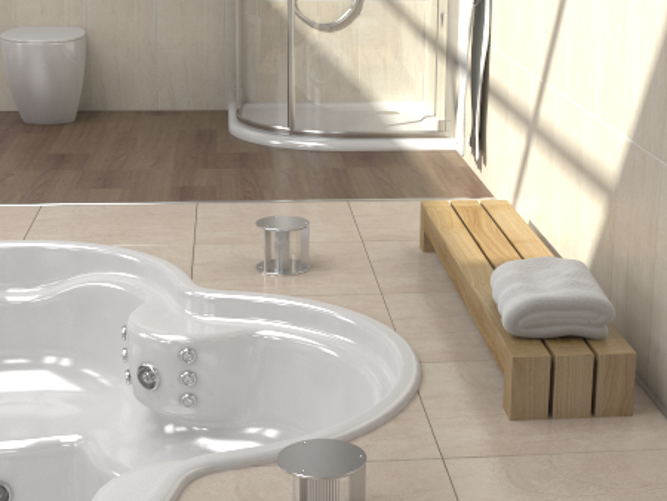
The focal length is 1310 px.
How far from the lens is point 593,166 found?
3.25 metres

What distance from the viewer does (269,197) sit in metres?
4.46

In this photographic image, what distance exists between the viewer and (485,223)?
363cm

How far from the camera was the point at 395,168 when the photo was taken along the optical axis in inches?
193

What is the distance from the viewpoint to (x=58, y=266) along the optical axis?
3855 mm

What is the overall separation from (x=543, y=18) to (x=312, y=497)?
78.3 inches

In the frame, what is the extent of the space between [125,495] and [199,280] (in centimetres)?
115

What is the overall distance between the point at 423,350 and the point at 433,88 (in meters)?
2.29

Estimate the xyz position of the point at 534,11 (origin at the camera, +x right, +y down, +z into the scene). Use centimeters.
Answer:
(60, -71, 384)

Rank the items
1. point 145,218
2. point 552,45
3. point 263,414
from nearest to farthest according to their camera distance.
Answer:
point 263,414, point 552,45, point 145,218

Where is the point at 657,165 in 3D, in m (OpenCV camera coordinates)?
(0.69, -0.18, 2.76)

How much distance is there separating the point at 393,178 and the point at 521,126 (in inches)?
31.1

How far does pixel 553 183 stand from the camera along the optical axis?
3662 mm

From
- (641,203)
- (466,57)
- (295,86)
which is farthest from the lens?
(295,86)

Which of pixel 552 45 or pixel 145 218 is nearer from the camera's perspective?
pixel 552 45

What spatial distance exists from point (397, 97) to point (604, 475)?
2934mm

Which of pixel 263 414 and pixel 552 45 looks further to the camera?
pixel 552 45

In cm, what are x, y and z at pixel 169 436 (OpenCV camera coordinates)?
(-42, 48, 347)

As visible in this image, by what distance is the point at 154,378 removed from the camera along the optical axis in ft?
11.0

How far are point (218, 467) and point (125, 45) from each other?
375 centimetres

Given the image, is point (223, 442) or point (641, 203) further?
point (223, 442)

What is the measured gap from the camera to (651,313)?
2.83 m

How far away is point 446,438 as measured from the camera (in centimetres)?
261
